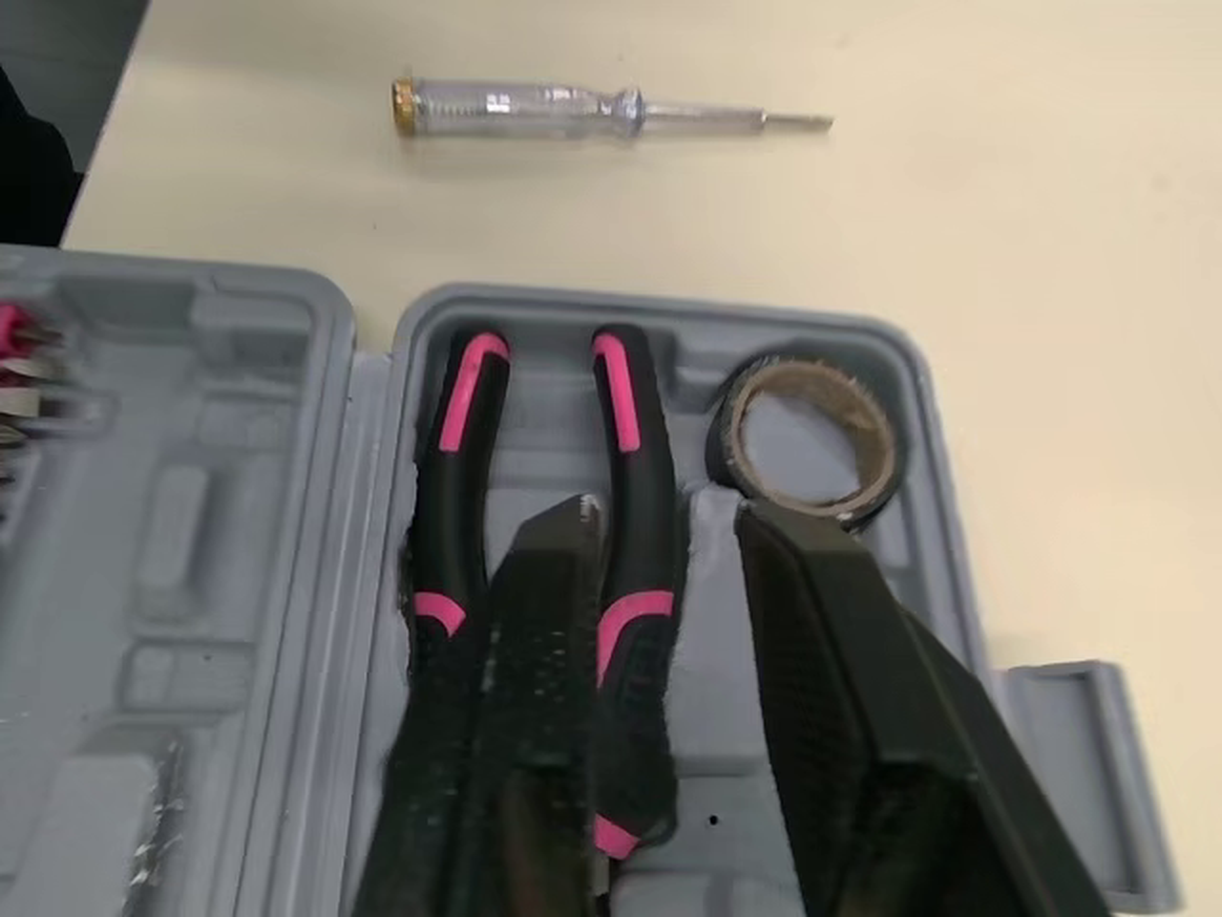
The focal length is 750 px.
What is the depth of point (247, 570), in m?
0.145
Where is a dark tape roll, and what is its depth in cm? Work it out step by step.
Position in the image: (808, 381)
Edges: (719, 407), (901, 466)
Span in pixels = √((901 - 719)² + (466 - 407)²) = 191 px
Real span ≈ 4.2 cm
Depth = focal length · real span / span in pixels = 750 · 4.2 / 191 = 16.5 cm
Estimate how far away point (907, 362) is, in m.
0.169
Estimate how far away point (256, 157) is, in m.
0.194
